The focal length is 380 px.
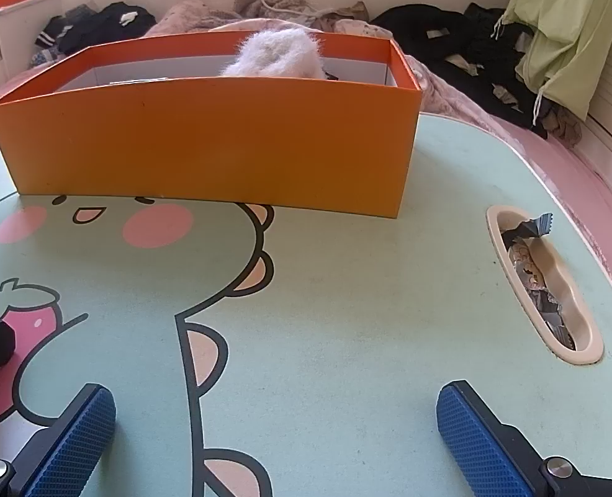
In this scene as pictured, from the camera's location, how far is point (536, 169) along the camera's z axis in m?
0.589

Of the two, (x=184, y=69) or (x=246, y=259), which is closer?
(x=246, y=259)

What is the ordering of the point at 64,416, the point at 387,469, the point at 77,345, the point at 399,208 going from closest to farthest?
the point at 64,416, the point at 387,469, the point at 77,345, the point at 399,208

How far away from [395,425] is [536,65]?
107.3 centimetres

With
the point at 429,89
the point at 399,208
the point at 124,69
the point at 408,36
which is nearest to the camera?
the point at 399,208

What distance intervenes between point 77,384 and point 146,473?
43 mm

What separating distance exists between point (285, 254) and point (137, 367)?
0.079 m

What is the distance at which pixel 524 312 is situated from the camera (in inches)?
5.85

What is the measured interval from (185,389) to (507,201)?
209 millimetres

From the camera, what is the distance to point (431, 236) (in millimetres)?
184

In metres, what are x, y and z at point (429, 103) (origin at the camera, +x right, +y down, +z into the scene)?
(0.251, -0.293, 0.705)

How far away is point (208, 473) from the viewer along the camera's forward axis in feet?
0.309

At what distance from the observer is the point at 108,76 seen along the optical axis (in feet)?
0.841

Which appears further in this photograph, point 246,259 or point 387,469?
point 246,259

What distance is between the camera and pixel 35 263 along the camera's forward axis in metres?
0.155

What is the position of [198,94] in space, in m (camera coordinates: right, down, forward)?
(-0.044, -0.067, 0.150)

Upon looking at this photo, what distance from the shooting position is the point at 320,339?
0.135m

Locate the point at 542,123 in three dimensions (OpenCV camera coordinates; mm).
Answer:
(655, -352, 873)

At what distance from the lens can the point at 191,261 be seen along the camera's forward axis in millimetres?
161

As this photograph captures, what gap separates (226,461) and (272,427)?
0.059 ft

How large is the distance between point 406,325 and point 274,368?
5.3cm

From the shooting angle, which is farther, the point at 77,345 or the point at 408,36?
the point at 408,36

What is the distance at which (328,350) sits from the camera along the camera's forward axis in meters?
0.131
